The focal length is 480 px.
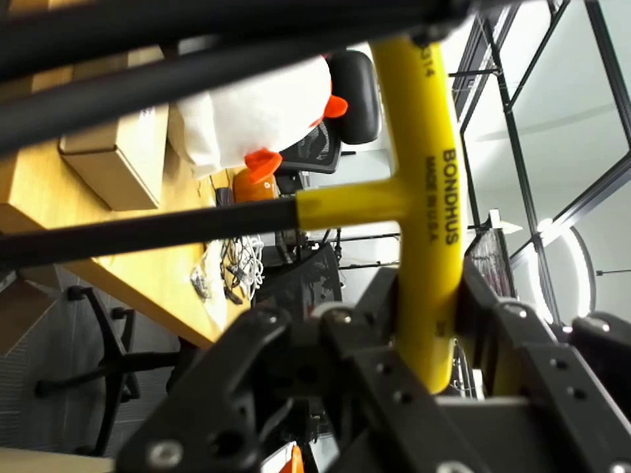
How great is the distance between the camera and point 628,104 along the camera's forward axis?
145.42 inches

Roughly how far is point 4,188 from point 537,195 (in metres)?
5.340

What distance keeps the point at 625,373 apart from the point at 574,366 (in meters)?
0.022

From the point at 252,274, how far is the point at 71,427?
1239 millimetres

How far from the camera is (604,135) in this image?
4.084 m

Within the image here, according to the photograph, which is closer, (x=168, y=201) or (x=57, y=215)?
(x=57, y=215)

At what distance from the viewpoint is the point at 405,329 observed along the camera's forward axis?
0.119 metres

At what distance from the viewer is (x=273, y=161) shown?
582mm

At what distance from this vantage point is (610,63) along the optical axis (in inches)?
148.96

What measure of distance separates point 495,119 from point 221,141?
522.5cm

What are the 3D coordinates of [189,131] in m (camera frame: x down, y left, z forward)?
(-0.119, 0.141, 0.547)

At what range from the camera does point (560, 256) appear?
474.2cm

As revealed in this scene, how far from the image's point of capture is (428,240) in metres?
0.124

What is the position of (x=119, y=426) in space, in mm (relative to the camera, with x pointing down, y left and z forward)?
(796, 819, 2047)

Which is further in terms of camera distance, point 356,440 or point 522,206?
point 522,206

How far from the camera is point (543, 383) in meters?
0.090

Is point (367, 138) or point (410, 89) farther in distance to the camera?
point (367, 138)

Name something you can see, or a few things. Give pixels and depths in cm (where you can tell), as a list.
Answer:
- black shaft [169, 232]
- yellow handle [430, 197]: 11.8 cm
